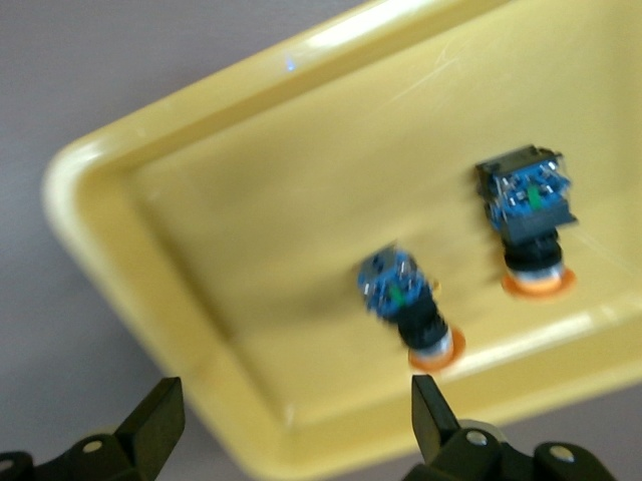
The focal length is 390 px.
> Which of the yellow tray located at (242, 200) or the spot at (120, 394) is the shorter distance from the camera?
1) the yellow tray located at (242, 200)
2) the spot at (120, 394)
1
> Which of the spot at (358, 293) or the spot at (500, 464) is the shorter distance from the camera?
1) the spot at (358, 293)
2) the spot at (500, 464)
2
> Which of the spot at (346, 23) or the spot at (371, 132) is the shorter distance from the camera?
1) the spot at (371, 132)
2) the spot at (346, 23)
2
> Which of the spot at (144, 114) or the spot at (326, 466) is the shorter distance from the camera?
1) the spot at (144, 114)
2) the spot at (326, 466)
1
